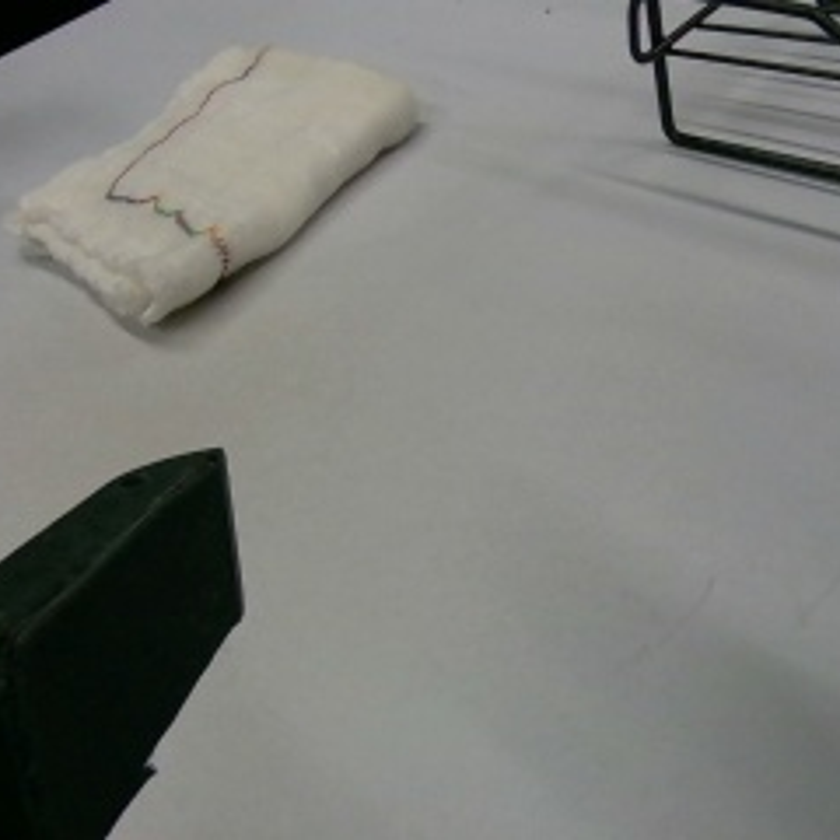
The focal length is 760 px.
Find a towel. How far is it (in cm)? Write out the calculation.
Pixel: (194, 201)
Edge pixels: (79, 274), (361, 67)
Span in pixels = √((361 - 79)² + (274 - 67)²) = 350 px
Real span ≈ 13.9 cm
Depth = focal length × real span / span in pixels = 760 × 13.9 / 350 = 30.2 cm
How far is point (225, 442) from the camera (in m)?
0.21
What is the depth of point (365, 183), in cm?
29.4
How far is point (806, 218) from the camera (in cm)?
22.4
